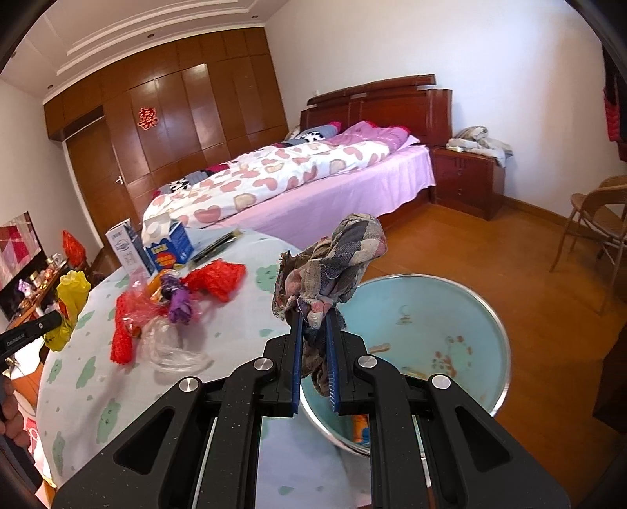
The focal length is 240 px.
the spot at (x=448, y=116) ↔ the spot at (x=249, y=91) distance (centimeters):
293
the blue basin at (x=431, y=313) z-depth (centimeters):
29
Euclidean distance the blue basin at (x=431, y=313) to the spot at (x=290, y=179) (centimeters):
104
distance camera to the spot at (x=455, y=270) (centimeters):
111
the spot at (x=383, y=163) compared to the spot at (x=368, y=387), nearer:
spot at (x=368, y=387)
